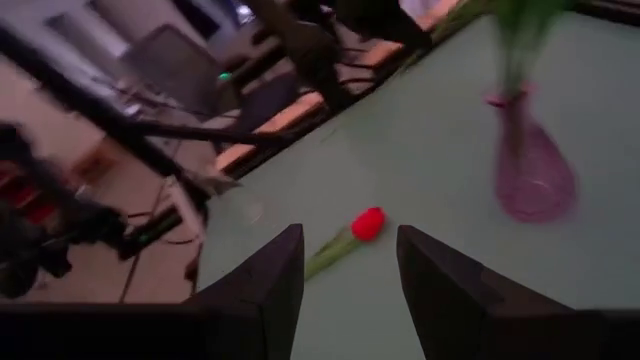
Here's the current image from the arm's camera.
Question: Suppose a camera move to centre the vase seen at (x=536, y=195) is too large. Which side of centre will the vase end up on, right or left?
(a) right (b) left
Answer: (b)

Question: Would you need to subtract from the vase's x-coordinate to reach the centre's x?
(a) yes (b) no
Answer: (a)

